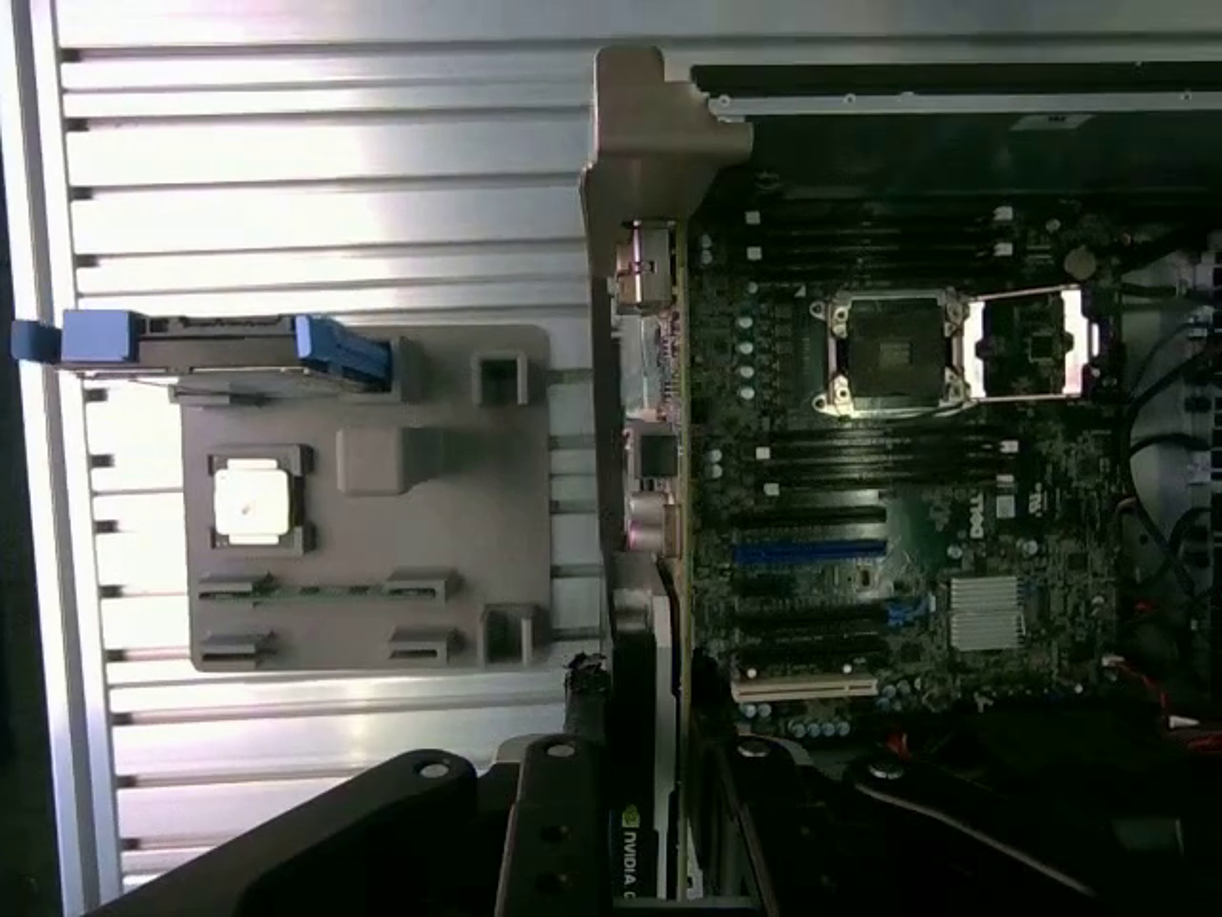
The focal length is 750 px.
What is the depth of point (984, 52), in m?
0.461
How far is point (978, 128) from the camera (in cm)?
32.1
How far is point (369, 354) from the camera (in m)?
0.376
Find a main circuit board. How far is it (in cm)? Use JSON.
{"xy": [905, 419], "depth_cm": 44.9}
